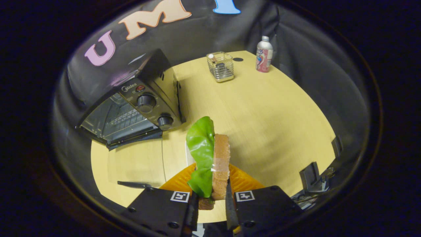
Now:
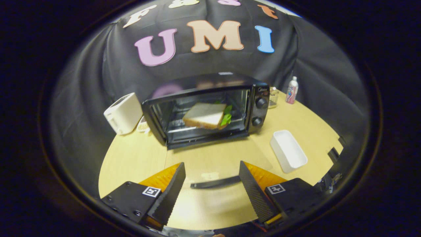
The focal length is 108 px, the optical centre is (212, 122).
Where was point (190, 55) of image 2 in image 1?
[129, 42]
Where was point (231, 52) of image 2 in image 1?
[176, 23]
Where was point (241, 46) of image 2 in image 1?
[188, 14]
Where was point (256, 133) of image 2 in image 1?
[180, 129]
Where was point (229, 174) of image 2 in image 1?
[143, 176]
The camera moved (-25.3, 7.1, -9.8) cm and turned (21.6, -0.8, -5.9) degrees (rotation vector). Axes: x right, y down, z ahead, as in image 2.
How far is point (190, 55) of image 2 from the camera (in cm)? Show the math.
Match in image 1: (129, 42)
Lens distortion: too large to triangulate
Estimated depth ≈ 54.2 cm
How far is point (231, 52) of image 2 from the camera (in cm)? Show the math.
Match in image 1: (176, 23)
Lens distortion: too large to triangulate
Estimated depth ≈ 56.6 cm
